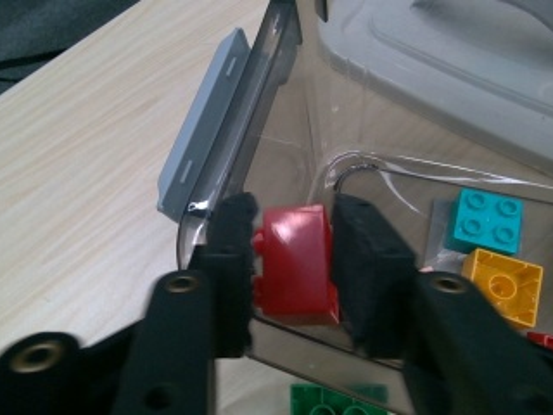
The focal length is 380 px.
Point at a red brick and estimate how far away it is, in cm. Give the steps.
Location: (292, 263)
Edge pixels: (264, 266), (331, 264)
Span in pixels = √((331 − 264)² + (266 − 264)²) = 67 px
Real span ≈ 1.8 cm
Depth = focal length × real span ÷ span in pixels = 380 × 1.8 ÷ 67 = 10.2 cm
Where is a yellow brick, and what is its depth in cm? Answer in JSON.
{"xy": [503, 286], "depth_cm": 19.4}
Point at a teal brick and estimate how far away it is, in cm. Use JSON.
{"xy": [488, 218], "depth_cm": 20.7}
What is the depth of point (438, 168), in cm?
24.7
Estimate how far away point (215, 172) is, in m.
0.12
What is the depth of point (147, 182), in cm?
28.1
